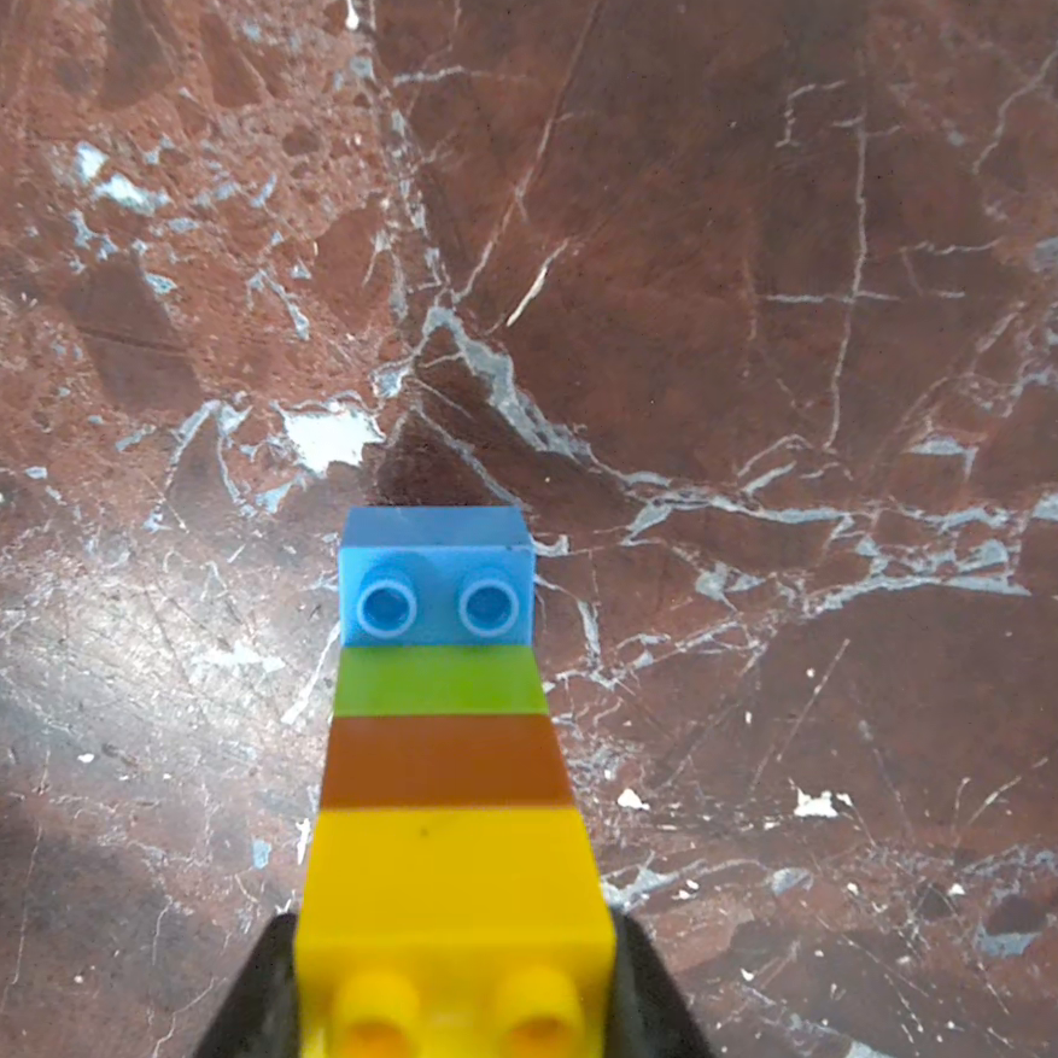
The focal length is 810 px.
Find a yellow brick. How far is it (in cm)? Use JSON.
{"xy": [452, 928], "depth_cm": 8.1}
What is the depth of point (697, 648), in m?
0.202
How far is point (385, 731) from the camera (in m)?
0.110
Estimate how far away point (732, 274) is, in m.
0.176
